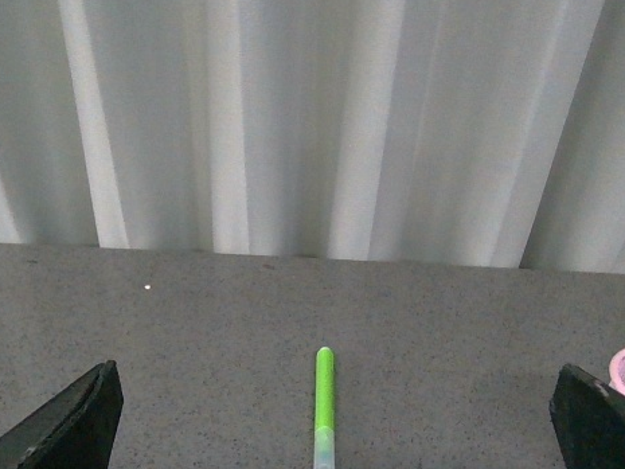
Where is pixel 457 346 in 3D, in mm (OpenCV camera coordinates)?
(145, 112, 539)

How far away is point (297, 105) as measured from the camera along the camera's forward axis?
2.018ft

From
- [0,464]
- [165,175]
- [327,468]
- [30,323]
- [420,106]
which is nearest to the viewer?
[0,464]

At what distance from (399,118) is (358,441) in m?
0.342

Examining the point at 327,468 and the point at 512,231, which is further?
the point at 512,231

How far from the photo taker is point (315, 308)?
0.579m

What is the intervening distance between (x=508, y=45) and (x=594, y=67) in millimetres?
107

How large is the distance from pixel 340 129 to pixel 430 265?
20.7 cm

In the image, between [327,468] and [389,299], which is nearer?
[327,468]

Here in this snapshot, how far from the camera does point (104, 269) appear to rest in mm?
620

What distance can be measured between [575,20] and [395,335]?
0.352 metres

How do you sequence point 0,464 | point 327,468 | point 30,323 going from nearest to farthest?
1. point 0,464
2. point 327,468
3. point 30,323

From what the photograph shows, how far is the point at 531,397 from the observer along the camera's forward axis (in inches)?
18.96

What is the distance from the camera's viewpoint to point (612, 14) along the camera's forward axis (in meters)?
0.582

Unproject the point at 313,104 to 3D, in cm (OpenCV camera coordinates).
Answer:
(0.1, -14.8, 62.6)

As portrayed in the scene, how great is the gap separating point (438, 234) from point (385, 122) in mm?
198

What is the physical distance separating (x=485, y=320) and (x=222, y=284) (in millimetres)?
294

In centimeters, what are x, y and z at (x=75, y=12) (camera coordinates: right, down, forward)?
(-22.9, -21.5, 52.1)

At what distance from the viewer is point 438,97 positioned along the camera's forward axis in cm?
62.0

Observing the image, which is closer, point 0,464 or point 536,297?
point 0,464

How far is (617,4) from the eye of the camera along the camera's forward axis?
57.9cm

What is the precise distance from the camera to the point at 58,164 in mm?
658

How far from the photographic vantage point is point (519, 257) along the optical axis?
2.292ft
